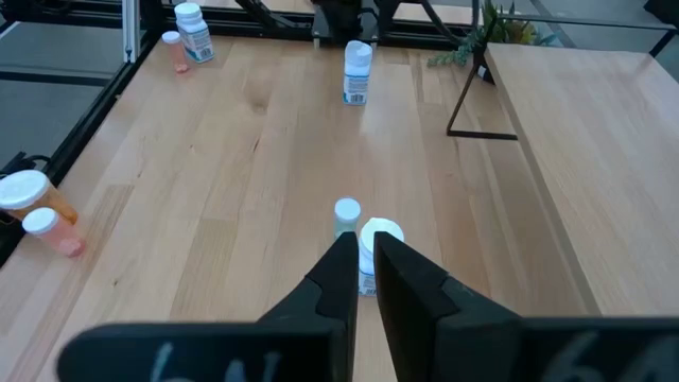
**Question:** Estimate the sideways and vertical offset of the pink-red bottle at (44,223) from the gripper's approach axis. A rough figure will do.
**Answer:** left by 30 cm and down by 9 cm

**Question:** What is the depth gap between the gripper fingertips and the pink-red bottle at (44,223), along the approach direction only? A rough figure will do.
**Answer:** about 20 cm

